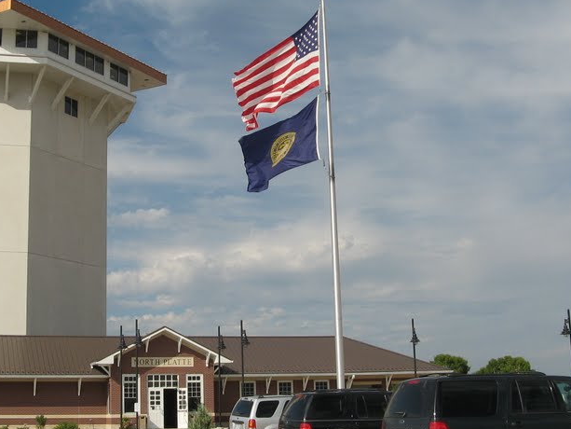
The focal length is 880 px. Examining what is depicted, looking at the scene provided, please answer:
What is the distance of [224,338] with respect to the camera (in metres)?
55.6

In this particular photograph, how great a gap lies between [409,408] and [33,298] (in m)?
43.2

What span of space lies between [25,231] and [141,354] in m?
11.8

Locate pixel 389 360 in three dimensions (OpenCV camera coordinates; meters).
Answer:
(6.19, 8.68, 53.48)

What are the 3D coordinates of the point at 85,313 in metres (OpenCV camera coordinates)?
(-13.28, 6.58, 57.92)

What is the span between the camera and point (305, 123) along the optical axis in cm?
2368

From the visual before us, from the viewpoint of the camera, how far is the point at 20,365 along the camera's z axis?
4768cm

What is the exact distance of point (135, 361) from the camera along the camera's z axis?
4797 centimetres

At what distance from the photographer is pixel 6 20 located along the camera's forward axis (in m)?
53.8

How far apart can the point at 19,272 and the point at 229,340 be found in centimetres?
1364

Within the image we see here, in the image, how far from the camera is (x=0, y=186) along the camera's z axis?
53.7 m

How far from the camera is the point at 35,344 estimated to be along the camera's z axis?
50634mm

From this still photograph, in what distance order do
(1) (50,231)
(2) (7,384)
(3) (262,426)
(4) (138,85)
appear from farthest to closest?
(4) (138,85) → (1) (50,231) → (2) (7,384) → (3) (262,426)

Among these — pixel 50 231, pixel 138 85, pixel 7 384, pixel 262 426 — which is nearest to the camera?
pixel 262 426

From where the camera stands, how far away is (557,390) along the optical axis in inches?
572

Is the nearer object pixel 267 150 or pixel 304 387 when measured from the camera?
pixel 267 150

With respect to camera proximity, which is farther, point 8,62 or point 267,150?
point 8,62

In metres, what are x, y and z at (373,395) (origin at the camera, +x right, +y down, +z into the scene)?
(1.93, 3.97, 19.64)

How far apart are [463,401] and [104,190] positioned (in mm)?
49864

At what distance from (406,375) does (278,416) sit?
30.0 meters

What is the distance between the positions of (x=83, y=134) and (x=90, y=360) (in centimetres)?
1747

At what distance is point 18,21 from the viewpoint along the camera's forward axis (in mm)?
54063

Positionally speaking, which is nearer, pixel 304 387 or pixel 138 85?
pixel 304 387
